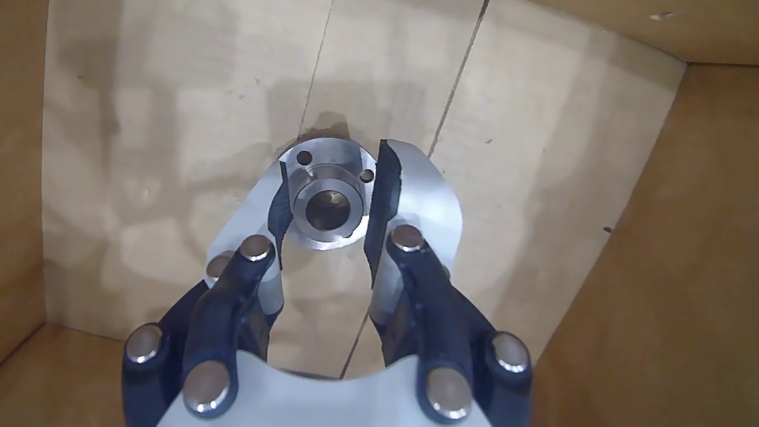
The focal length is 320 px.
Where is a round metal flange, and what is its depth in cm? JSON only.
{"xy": [327, 218], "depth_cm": 12.7}
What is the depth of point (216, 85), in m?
0.140
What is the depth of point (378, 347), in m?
0.183
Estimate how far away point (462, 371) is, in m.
0.060
